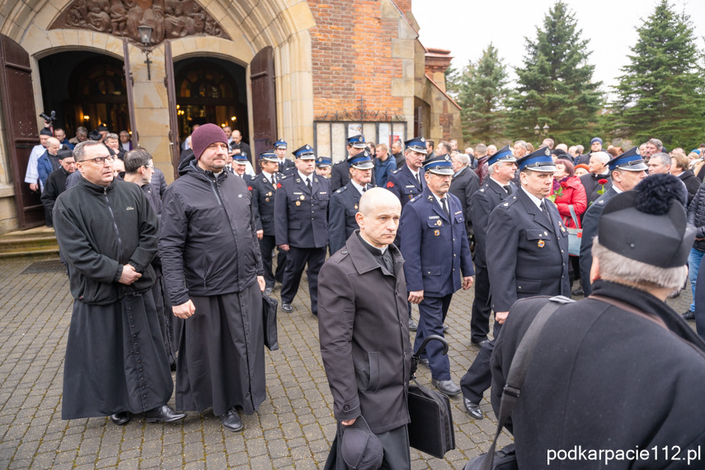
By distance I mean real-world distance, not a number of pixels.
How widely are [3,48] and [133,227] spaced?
8.64 metres

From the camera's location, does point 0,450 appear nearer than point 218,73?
Yes

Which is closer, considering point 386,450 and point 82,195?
point 386,450

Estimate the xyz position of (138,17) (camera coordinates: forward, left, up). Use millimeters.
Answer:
(11525, 5096, 5165)

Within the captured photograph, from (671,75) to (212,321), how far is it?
98.1ft

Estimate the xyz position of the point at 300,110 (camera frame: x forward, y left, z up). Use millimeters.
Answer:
(11097, 1189, 2838)

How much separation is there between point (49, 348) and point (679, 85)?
3036 centimetres

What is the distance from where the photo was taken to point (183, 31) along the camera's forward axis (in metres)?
11.8

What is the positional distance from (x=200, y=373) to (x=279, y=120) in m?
8.78

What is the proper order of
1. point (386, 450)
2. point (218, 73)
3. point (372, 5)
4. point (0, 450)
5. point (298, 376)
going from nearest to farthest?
point (386, 450), point (0, 450), point (298, 376), point (372, 5), point (218, 73)

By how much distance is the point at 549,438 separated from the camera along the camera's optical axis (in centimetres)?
150

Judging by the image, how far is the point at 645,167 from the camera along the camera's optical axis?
4532 millimetres

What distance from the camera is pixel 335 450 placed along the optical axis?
8.67ft

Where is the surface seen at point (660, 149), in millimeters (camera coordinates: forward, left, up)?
(8985, -5701, 1578)

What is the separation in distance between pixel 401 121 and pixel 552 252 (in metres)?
8.76

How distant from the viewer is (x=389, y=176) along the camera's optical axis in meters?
7.15

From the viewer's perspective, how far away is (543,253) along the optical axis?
367 centimetres

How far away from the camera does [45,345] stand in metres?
5.58

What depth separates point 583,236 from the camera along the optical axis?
4.32 metres

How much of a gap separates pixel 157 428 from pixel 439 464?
2.22 meters

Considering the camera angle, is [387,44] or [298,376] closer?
[298,376]

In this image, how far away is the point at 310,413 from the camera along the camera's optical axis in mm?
4052

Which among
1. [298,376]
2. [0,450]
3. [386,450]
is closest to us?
[386,450]
